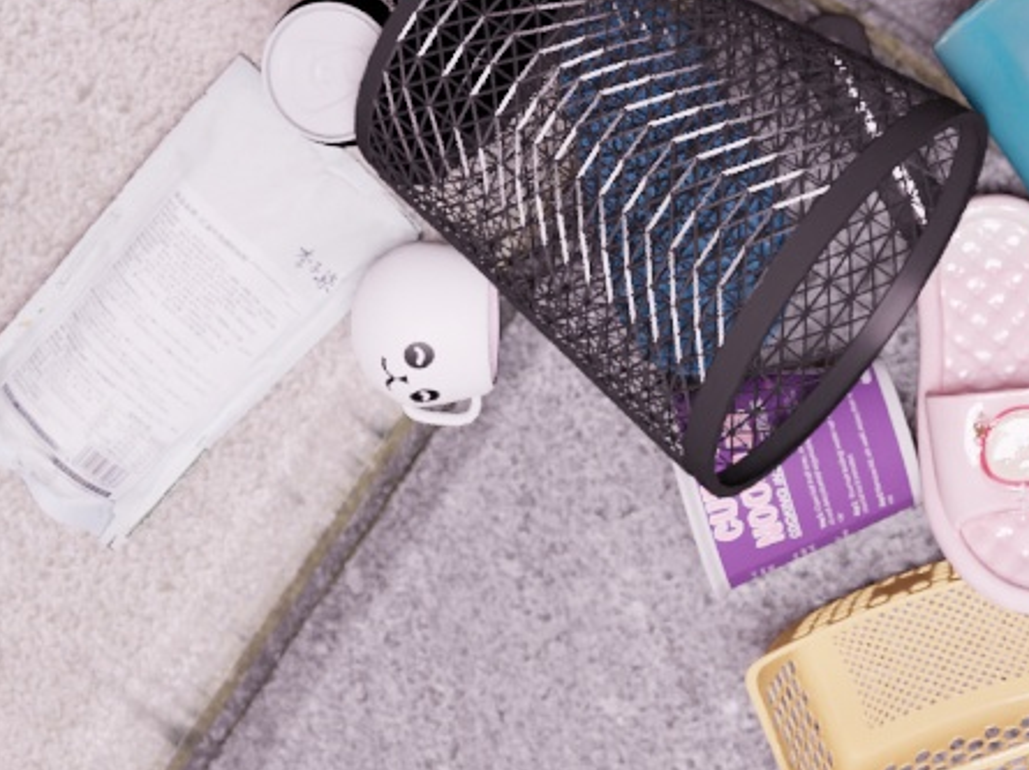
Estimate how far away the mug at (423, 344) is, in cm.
117.8
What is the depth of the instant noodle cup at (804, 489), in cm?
114.8
